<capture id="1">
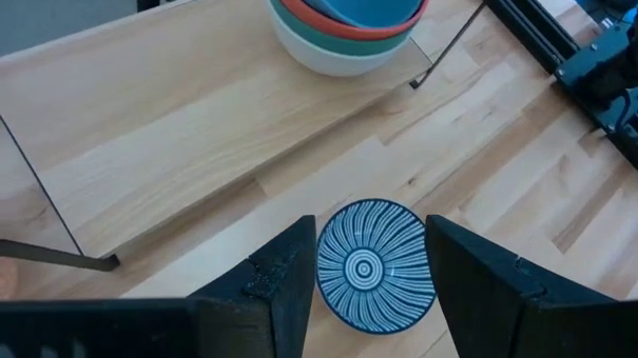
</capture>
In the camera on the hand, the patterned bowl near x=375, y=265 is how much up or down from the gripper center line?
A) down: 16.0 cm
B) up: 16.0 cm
A)
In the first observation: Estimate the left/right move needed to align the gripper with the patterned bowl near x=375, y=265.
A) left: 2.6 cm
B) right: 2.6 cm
B)
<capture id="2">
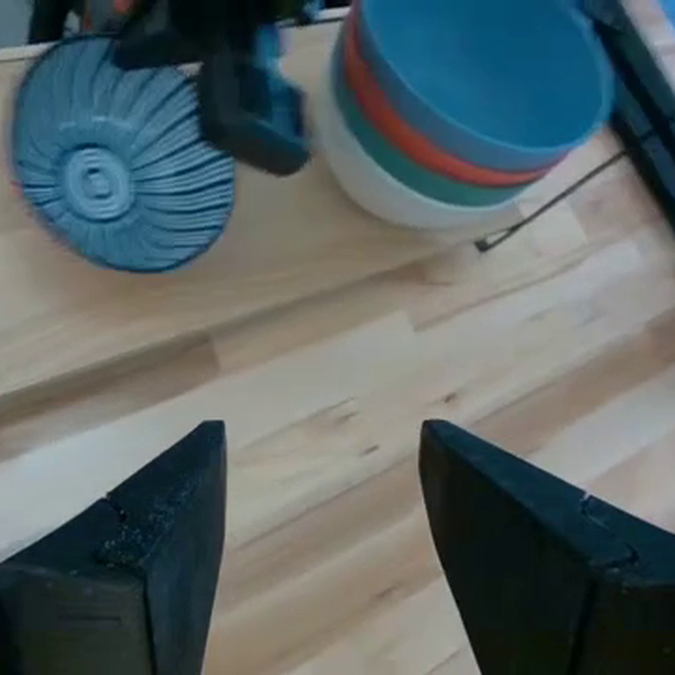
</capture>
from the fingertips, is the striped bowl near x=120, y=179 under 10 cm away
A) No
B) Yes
A)
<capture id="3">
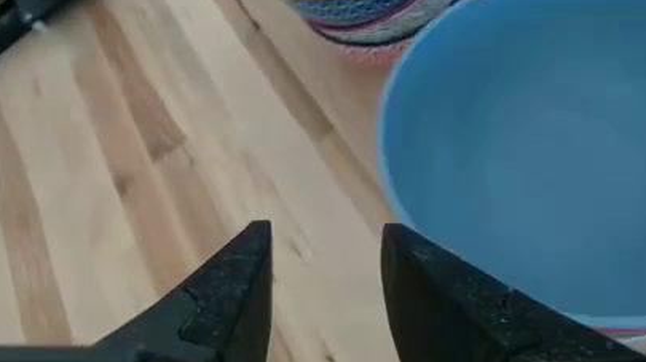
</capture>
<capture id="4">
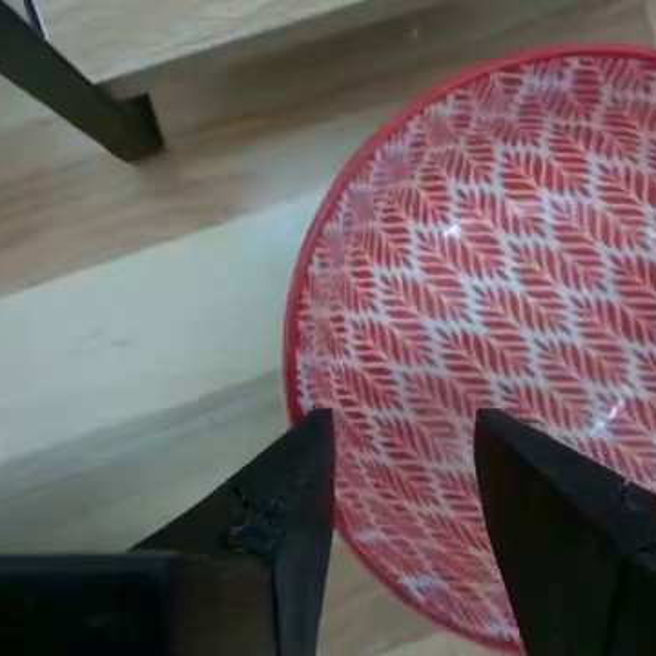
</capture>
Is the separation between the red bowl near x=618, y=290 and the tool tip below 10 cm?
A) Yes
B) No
A)
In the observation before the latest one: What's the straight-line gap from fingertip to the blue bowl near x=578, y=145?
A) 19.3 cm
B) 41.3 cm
A)
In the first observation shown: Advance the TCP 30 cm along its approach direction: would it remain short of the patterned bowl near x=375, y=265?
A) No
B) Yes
A)
